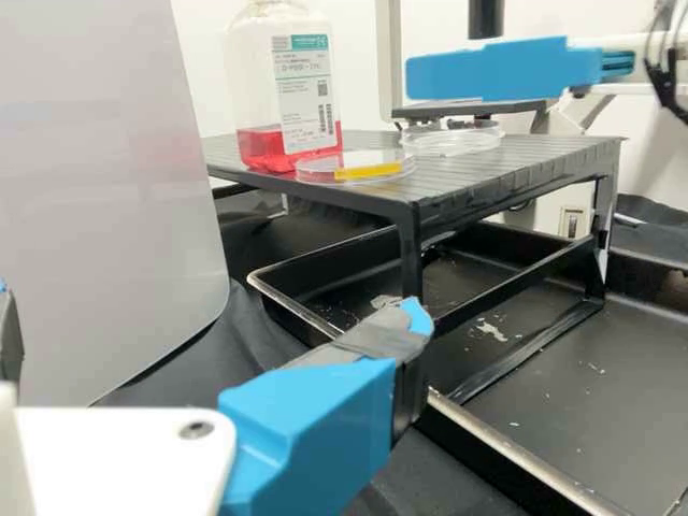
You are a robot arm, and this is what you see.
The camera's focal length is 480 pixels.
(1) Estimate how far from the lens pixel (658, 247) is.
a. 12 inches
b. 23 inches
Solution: b. 23 inches
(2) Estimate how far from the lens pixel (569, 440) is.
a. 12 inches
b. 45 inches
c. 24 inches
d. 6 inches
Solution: a. 12 inches
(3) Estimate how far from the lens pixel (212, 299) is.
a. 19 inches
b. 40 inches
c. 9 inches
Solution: a. 19 inches
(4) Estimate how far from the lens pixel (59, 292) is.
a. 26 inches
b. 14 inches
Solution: b. 14 inches
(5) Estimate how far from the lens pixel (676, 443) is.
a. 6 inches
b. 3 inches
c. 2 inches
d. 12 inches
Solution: d. 12 inches
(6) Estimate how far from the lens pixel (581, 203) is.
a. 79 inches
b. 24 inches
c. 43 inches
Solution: b. 24 inches
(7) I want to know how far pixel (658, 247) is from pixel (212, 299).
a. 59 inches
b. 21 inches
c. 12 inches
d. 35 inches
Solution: b. 21 inches
